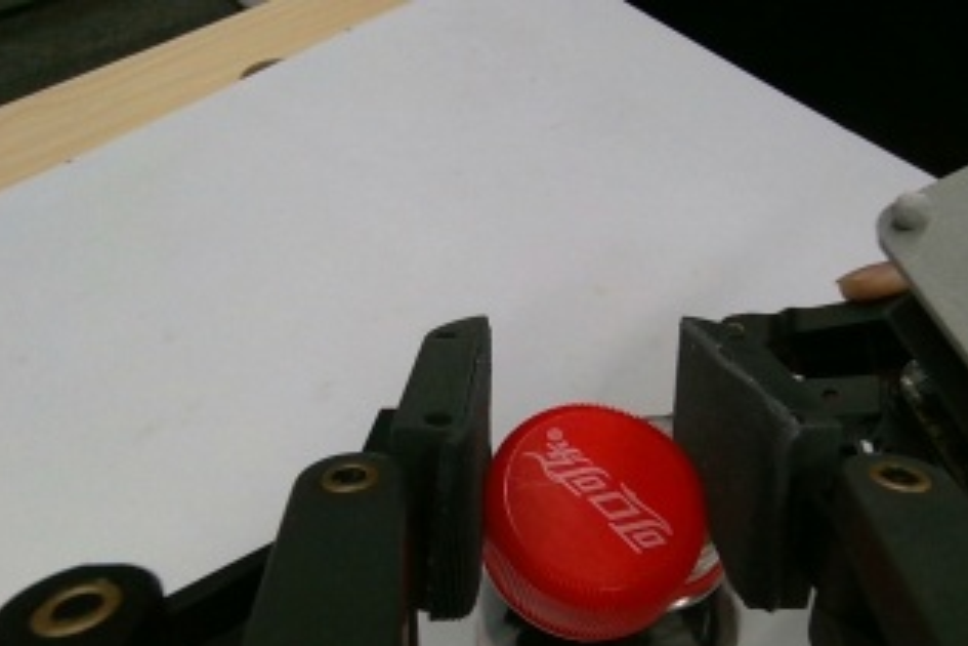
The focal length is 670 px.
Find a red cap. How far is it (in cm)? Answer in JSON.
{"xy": [594, 515], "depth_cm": 7.9}
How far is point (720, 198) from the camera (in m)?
0.414
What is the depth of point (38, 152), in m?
0.379
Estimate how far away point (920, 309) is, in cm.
12.3
